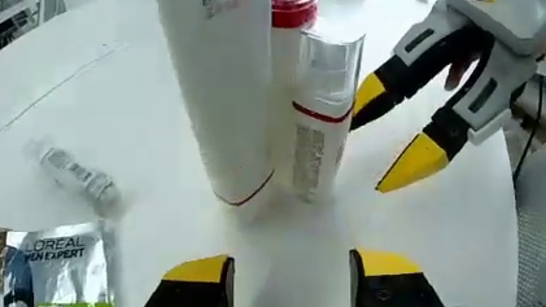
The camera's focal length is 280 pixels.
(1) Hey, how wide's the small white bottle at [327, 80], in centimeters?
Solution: About 2.9 cm.
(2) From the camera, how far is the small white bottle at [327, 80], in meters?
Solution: About 0.123 m.
